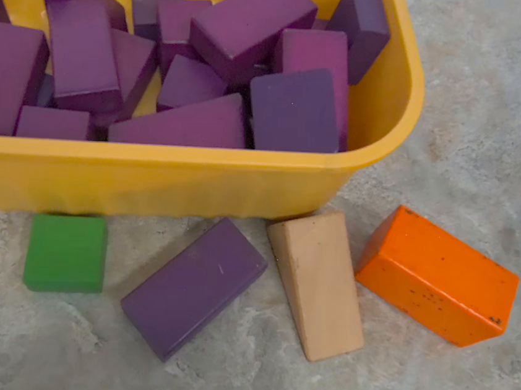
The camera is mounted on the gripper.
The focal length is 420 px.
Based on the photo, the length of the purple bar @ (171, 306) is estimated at 59mm.
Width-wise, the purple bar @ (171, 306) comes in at 30mm.
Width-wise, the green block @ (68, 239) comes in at 32mm.
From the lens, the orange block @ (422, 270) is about 176mm away.
